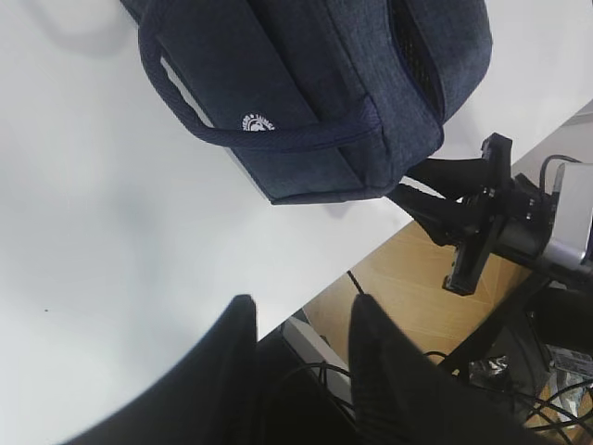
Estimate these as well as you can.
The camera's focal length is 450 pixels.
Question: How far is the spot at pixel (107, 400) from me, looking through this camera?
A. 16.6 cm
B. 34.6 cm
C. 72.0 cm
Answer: B

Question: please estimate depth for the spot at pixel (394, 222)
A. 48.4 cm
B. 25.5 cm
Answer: A

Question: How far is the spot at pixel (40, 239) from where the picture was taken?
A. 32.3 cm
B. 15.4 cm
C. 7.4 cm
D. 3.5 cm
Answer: A

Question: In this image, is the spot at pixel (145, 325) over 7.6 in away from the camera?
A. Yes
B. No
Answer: A

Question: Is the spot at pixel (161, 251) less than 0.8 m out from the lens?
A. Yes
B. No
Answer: A

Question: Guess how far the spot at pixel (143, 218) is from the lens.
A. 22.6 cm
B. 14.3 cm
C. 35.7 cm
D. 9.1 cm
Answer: C

